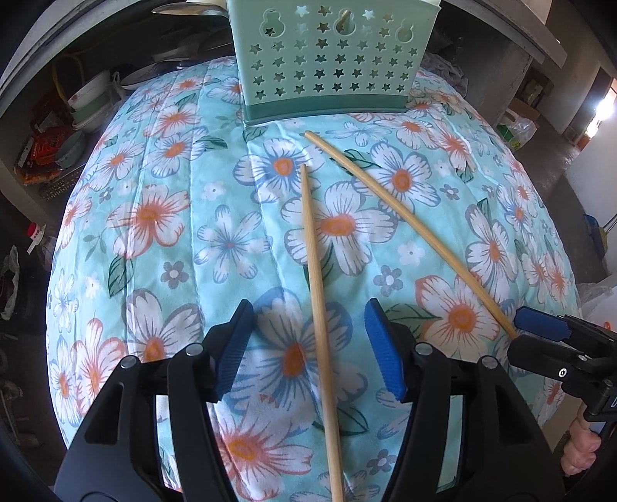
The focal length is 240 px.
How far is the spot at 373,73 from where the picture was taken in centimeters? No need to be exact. The spot at 373,73 has a depth from the camera of 18 centimeters.
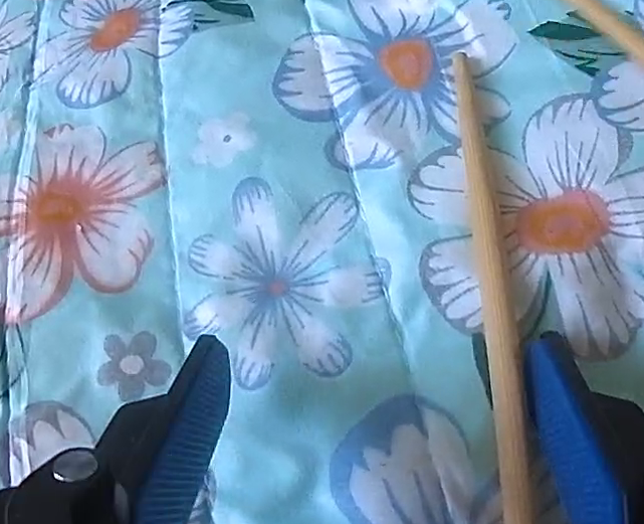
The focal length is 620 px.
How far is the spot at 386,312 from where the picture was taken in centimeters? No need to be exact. The spot at 386,312 has a depth from the camera of 14 centimeters.
